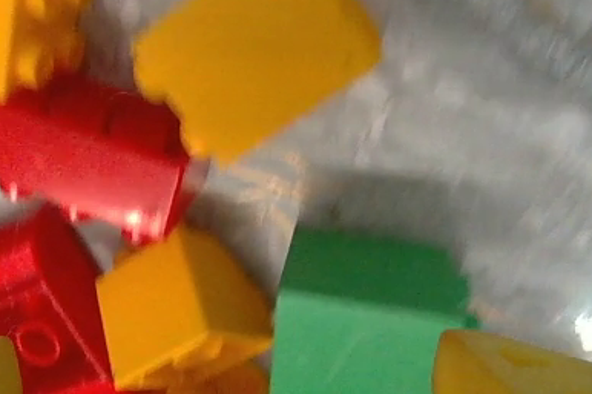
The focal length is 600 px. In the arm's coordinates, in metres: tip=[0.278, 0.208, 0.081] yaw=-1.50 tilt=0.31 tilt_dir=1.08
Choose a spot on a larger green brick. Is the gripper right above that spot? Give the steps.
Larger green brick: pixel (367, 304)
Going straight down, the gripper lands at: (292, 204)
Gap right in the picture ≈ 0.020 m
Gap up in the picture ≈ -0.008 m
Picture right, in the arm's axes = (cos(yaw), sin(yaw)) = (cos(-1.50), sin(-1.50)) = (0.071, -0.997)
Picture up, in the arm's axes = (-sin(yaw), cos(yaw)) = (0.997, 0.071)
Move = gap right * picture right + gap up * picture up = 0.020 * (0.071, -0.997) + (-0.008) * (0.997, 0.071) = (-0.007, -0.021) m
New position = tip + move = (0.278, 0.208) + (-0.007, -0.021) = (0.271, 0.187) m
Distance to move = sqrt((-0.007)^2 + (-0.021)^2) = 0.022 m
Lined up (within 0.02 m)? 0.022 >= 0.02, so no
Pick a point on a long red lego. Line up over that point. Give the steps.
Long red lego: pixel (82, 143)
Going straight down, the gripper lands at: (292, 204)
Gap right in the picture ≈ -0.039 m
Gap up in the picture ≈ 0.024 m
Picture right, in the arm's axes = (cos(yaw), sin(yaw)) = (cos(-1.50), sin(-1.50)) = (0.071, -0.997)
Picture up, in the arm's axes = (-sin(yaw), cos(yaw)) = (0.997, 0.071)
Move = gap right * picture right + gap up * picture up = -0.039 * (0.071, -0.997) + 0.024 * (0.997, 0.071) = (0.021, 0.041) m
New position = tip + move = (0.278, 0.208) + (0.021, 0.041) = (0.299, 0.249) m
Distance to move = sqrt(0.021^2 + 0.041^2) = 0.046 m
Lined up before the move (within 0.02 m)? 0.046 >= 0.02, so no
